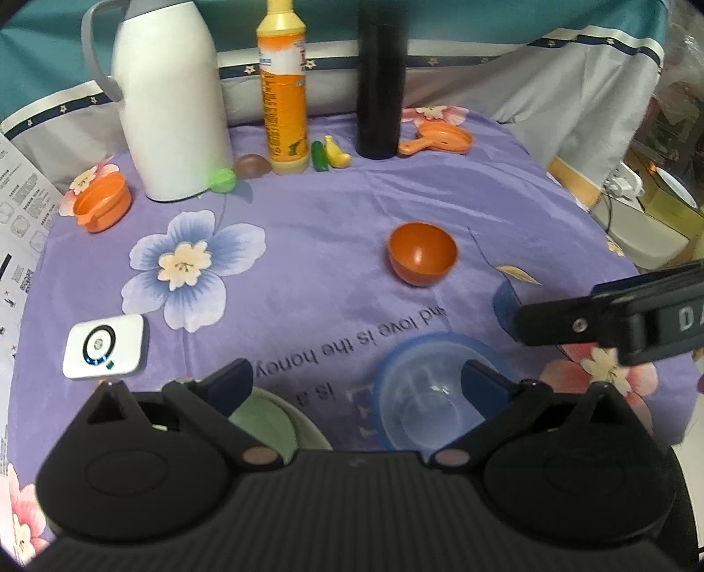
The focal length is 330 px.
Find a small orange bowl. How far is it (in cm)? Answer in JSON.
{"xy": [421, 253], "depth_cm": 31.9}
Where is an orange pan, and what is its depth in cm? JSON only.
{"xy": [445, 138], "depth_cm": 50.4}
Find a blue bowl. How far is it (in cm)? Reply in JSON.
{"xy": [422, 396], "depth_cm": 24.2}
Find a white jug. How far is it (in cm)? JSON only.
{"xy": [169, 97], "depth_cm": 28.6}
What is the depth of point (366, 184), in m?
0.408
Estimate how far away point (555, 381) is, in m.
0.245
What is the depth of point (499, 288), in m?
0.306
